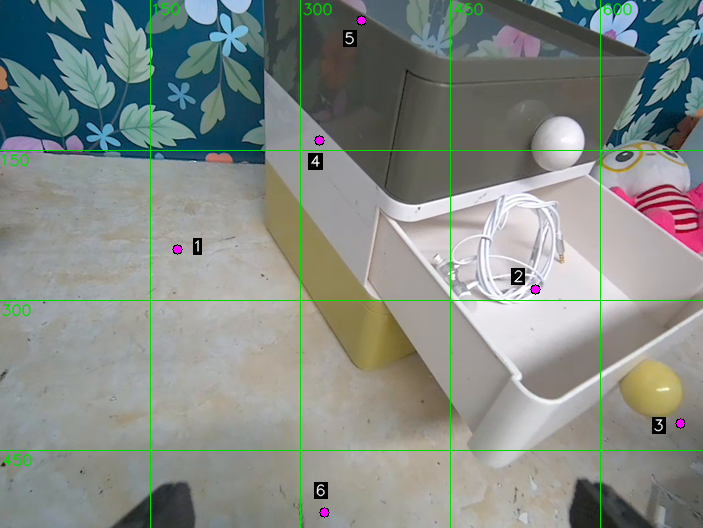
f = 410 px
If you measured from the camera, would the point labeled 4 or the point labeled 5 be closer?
The point labeled 5
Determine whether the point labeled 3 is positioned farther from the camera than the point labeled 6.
Yep
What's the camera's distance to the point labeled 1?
39.1 cm
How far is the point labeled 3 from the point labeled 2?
19.5 cm
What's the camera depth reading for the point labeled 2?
26.7 cm
